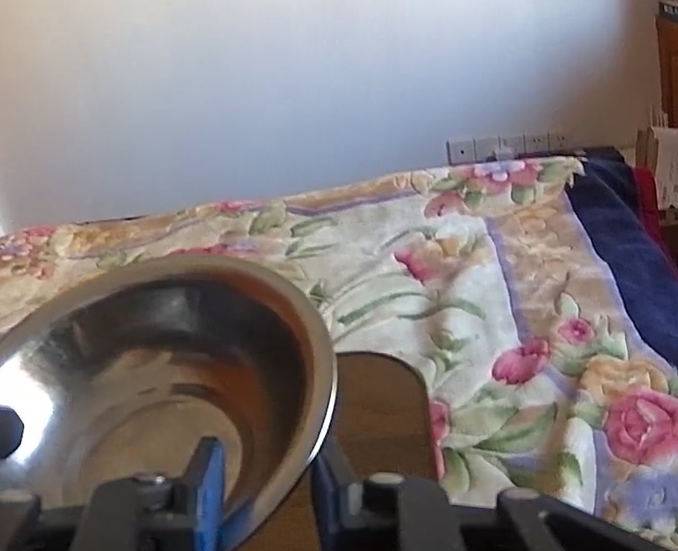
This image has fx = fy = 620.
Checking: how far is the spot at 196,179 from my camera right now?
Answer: 208.4 cm.
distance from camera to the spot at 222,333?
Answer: 18.1 cm.
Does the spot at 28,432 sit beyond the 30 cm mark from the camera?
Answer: Nope.
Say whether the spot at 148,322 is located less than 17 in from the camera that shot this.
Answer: Yep.
